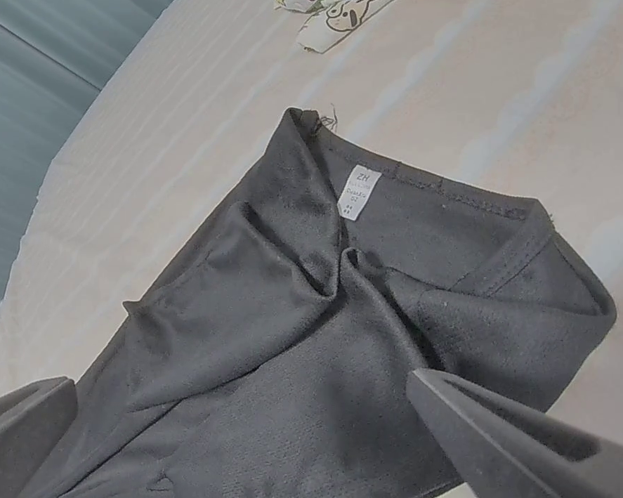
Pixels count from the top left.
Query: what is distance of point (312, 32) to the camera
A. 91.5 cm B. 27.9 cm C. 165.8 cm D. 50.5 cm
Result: B.
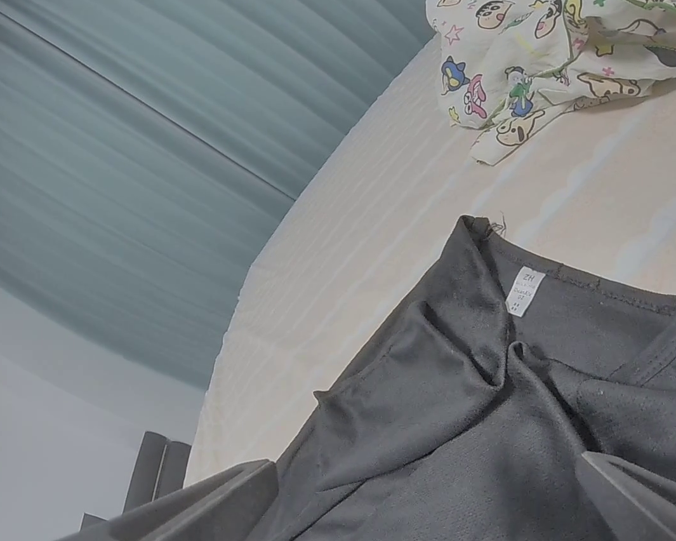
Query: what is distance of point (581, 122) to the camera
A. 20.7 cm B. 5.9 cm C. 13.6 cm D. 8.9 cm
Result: A.
